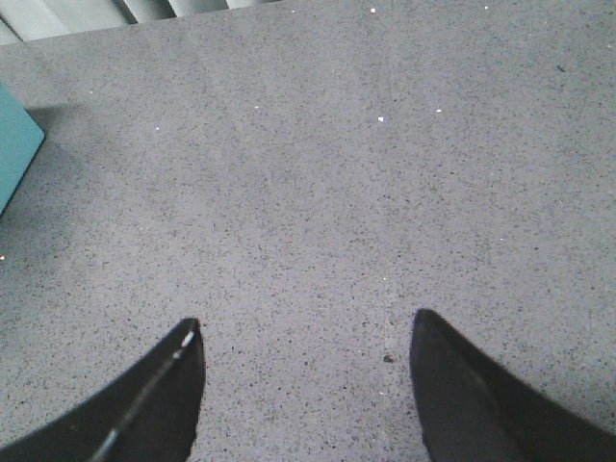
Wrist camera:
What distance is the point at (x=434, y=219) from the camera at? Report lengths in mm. The camera is 409 mm from the point at (x=434, y=219).
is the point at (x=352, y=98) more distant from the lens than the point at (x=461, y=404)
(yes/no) yes
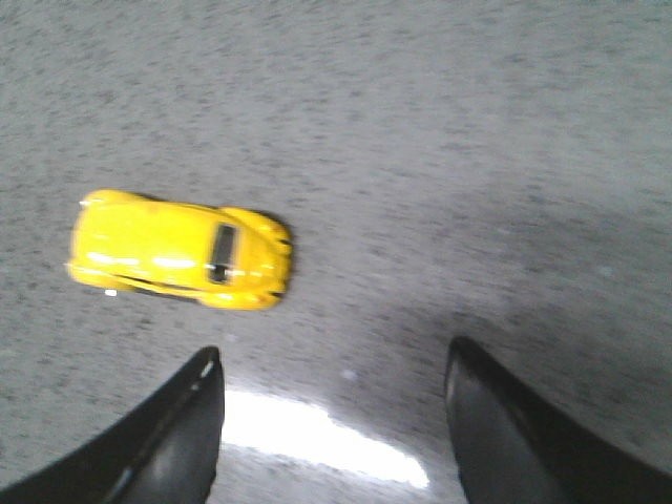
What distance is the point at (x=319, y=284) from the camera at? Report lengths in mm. The camera is 240 mm from the point at (x=319, y=284).
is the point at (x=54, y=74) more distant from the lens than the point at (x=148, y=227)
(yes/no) yes
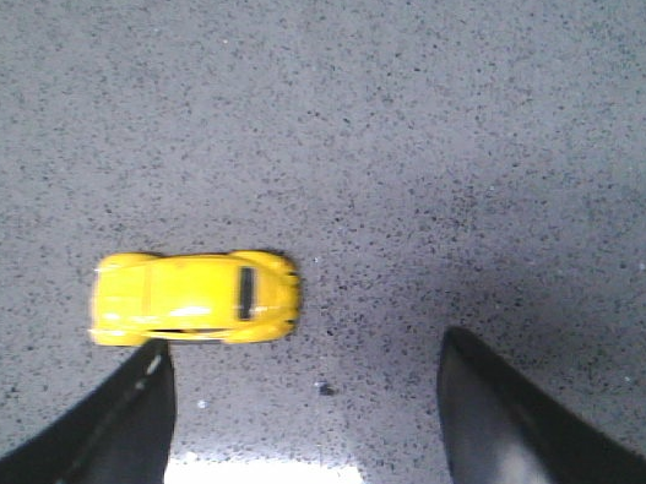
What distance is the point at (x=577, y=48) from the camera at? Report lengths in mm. The camera is 324 mm from the point at (x=577, y=48).
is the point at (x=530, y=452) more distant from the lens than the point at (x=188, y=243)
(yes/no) no
